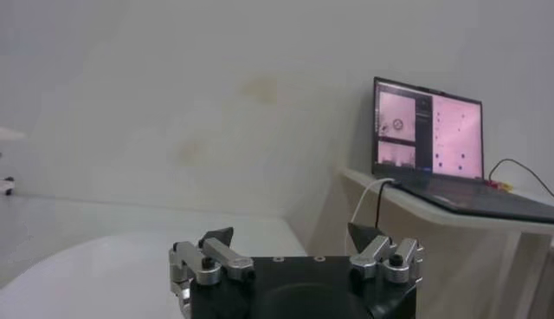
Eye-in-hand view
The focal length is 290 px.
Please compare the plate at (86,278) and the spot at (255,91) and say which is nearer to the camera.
plate at (86,278)

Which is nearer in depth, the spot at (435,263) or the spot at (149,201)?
spot at (149,201)

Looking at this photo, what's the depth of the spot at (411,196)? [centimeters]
54.3

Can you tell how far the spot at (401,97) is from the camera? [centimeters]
75.3

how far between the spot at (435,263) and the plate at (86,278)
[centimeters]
91.2

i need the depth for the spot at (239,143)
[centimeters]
70.1

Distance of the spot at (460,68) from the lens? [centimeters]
82.1

